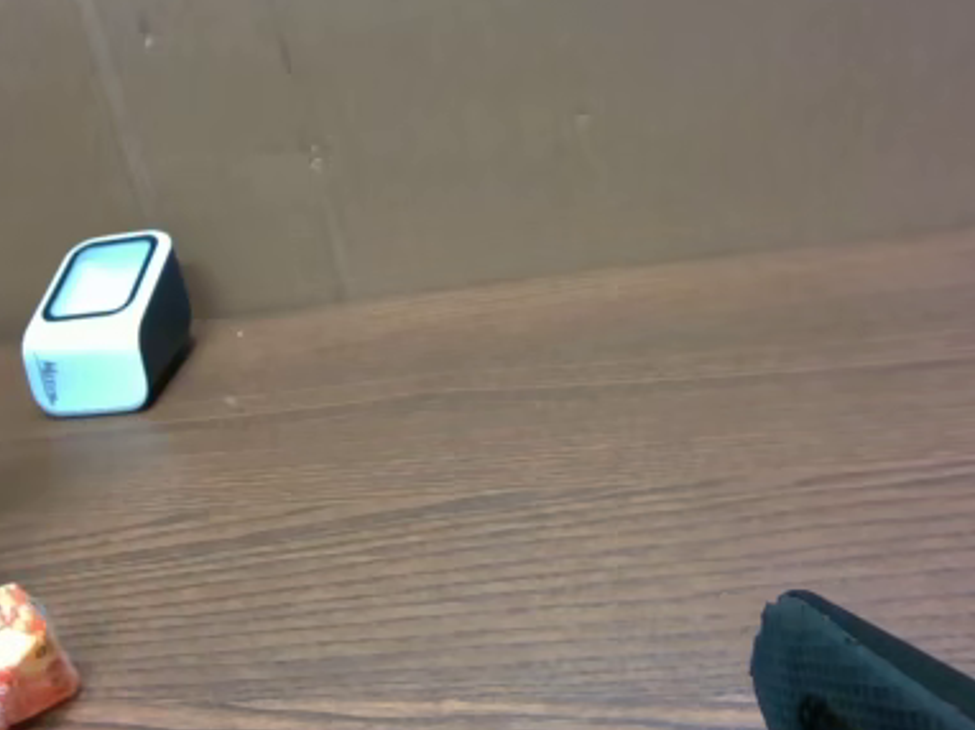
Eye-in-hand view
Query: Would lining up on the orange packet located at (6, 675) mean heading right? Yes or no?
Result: no
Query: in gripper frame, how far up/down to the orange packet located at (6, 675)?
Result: down: 18.0 centimetres
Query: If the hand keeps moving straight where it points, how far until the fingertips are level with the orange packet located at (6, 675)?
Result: 15.7 centimetres
